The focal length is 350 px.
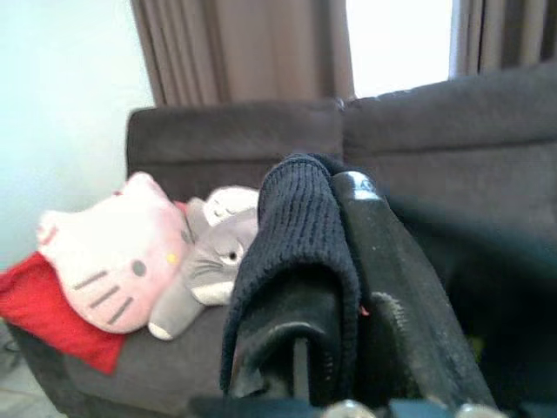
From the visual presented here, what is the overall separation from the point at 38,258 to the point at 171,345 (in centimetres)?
40.5

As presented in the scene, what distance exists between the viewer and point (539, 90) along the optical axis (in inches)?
37.98

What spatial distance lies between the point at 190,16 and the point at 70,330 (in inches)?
46.99

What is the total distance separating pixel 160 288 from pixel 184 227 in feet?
0.694

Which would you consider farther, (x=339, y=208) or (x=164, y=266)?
(x=164, y=266)

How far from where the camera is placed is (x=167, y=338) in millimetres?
839

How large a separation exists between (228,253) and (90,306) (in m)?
0.329

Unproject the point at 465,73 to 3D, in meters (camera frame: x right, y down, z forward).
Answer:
(0.609, -0.430, 1.153)

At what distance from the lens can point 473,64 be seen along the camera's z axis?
3.707ft

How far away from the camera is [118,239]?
863mm

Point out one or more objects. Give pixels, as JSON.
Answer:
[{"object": "black knitted garment", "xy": [299, 235]}]

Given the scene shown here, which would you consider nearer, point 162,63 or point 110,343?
point 110,343

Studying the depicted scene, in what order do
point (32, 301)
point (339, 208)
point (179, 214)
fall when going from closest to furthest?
point (339, 208) → point (32, 301) → point (179, 214)

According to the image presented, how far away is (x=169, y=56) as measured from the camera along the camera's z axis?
1491 millimetres

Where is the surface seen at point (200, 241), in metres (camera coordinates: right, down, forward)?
(-0.202, 0.094, 0.904)

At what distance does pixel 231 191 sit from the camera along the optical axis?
1041 mm

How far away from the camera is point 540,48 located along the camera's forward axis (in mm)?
1047

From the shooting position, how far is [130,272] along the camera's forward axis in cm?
83.8
